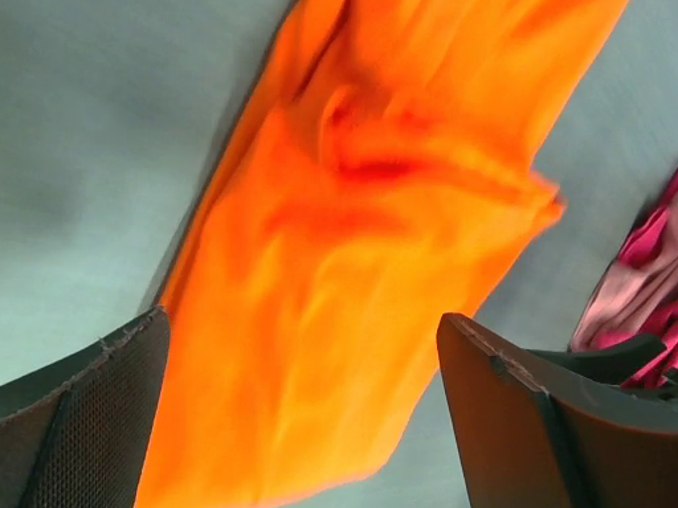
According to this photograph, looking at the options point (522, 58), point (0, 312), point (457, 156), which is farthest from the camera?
point (522, 58)

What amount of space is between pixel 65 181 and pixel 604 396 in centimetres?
15.0

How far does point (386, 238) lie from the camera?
214 mm

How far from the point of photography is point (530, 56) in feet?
0.805

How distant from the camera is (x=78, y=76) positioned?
0.473 feet

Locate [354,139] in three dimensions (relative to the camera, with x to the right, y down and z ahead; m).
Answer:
(0.005, -0.041, 0.187)

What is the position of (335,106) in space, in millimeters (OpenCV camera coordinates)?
(-1, -50, 178)

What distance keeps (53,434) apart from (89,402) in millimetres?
13

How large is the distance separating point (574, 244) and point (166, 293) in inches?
13.45

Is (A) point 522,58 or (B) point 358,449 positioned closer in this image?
(A) point 522,58

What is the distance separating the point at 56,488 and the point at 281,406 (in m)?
0.143

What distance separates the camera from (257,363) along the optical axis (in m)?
0.209

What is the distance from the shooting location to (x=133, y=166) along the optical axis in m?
0.165

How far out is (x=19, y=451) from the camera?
0.069 meters

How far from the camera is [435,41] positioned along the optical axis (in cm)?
20.1

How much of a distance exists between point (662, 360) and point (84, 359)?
1.743 ft

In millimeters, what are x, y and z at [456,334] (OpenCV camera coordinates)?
(29, 20, 130)

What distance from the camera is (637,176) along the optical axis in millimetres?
447

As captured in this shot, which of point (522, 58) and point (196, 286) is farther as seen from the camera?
point (522, 58)

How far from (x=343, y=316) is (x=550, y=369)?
129 mm

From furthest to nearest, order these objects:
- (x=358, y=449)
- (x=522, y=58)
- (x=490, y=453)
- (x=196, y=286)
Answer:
1. (x=358, y=449)
2. (x=522, y=58)
3. (x=196, y=286)
4. (x=490, y=453)

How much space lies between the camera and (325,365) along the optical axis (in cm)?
22.7

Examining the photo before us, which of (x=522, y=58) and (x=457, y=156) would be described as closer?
(x=457, y=156)
